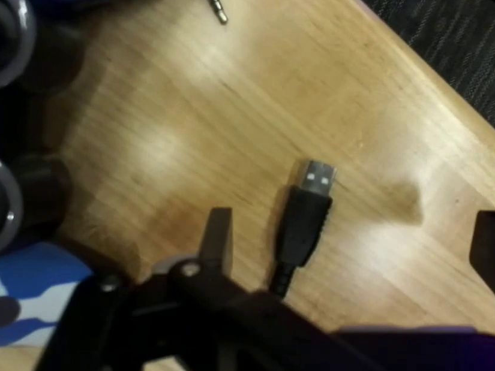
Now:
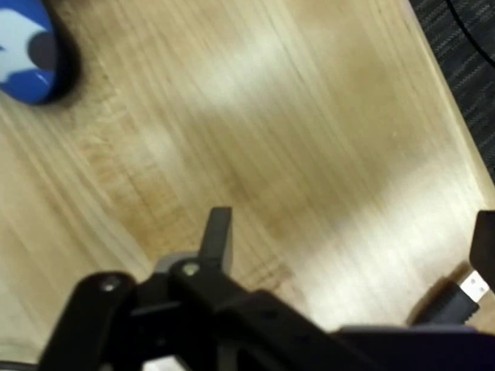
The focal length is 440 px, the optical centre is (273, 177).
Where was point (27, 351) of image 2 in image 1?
out of view
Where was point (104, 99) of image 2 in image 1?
hidden
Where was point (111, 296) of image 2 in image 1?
on the gripper
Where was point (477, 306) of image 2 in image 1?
out of view
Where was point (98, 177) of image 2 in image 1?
hidden
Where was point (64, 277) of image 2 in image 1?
out of view
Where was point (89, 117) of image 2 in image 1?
hidden
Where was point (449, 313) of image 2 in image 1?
out of view
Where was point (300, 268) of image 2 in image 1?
hidden
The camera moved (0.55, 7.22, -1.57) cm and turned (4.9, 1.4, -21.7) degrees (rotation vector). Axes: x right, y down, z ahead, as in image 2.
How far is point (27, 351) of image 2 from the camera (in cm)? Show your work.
Same point in image 1: out of view, so can't triangulate
Estimated depth ≈ 19.7 cm
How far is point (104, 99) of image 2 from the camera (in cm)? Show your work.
Same point in image 1: hidden, so can't triangulate
Estimated depth ≈ 18.8 cm
